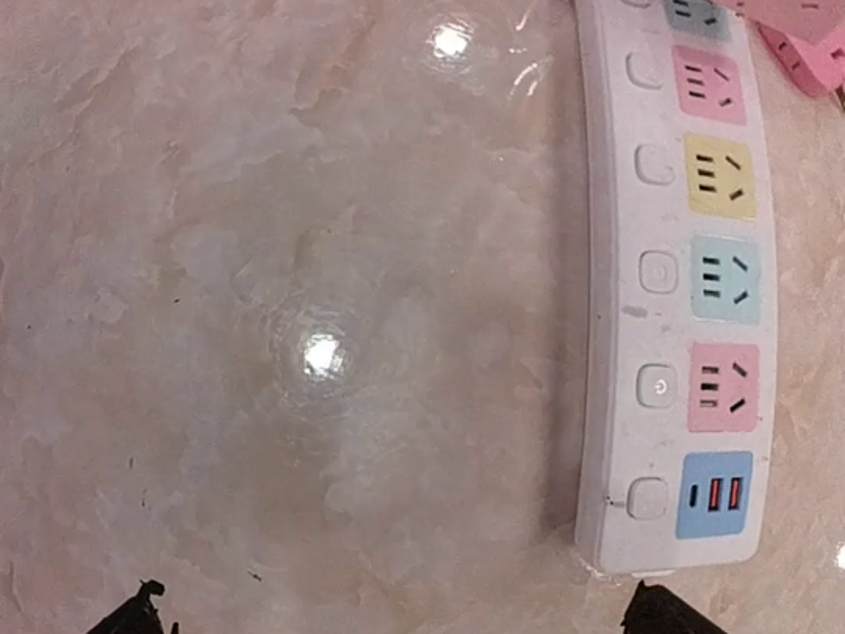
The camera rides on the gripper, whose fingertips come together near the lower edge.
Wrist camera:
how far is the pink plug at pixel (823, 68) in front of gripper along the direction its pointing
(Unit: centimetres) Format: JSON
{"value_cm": 18.2}
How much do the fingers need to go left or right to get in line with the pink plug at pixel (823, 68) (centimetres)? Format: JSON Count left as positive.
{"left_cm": -22.8}
